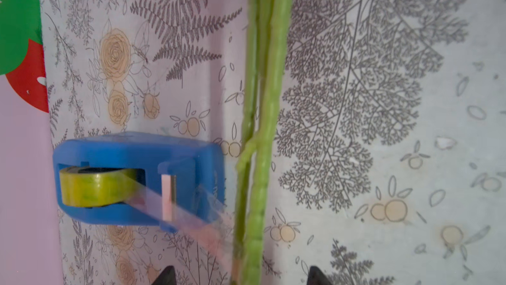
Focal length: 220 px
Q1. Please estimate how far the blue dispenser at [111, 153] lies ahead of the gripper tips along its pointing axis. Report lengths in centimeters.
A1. 4.9 centimeters

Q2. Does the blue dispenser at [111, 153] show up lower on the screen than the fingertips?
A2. No

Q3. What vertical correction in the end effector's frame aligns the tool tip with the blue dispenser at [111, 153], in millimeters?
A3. Up by 31 millimeters

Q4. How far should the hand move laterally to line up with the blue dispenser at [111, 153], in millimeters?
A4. Left by 77 millimeters

